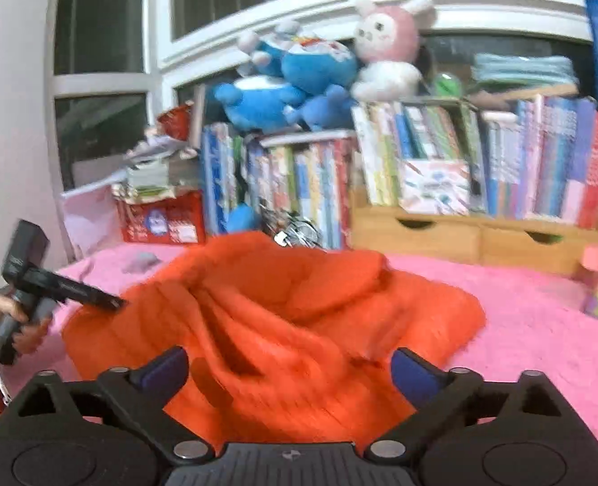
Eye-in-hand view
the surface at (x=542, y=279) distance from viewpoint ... 44.2 cm
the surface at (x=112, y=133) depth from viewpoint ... 93.1 cm
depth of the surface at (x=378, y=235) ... 61.4 cm
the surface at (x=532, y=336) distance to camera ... 31.9 cm
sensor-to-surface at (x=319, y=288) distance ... 33.4 cm
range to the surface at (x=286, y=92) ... 66.7 cm
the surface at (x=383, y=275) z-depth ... 34.7 cm
